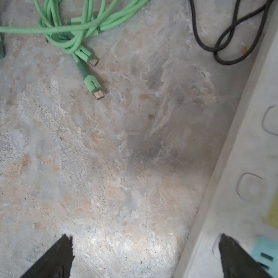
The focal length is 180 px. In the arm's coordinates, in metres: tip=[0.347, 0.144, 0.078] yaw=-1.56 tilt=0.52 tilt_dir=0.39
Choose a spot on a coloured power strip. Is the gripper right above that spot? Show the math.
Coloured power strip: at (257, 156)
Going straight down, the gripper lands at: (158, 207)
Offset right in the image ~ 0.068 m
Offset up in the image ~ 0.044 m
Image right, in the arm's axes = (cos(yaw), sin(yaw)) = (cos(-1.56), sin(-1.56)) = (0.011, -1.000)
Image up, in the arm's axes = (-sin(yaw), cos(yaw)) = (1.000, 0.011)
Move = offset right * image right + offset up * image up = 0.068 * (0.011, -1.000) + 0.044 * (1.000, 0.011) = (0.045, -0.068) m
Goal = tip + move = (0.347, 0.144) + (0.045, -0.068) = (0.392, 0.076) m
Length of the move = sqrt(0.045**2 + (-0.068)**2) = 0.082 m
Lined up (within 0.02 m)? 0.082 >= 0.02, so no
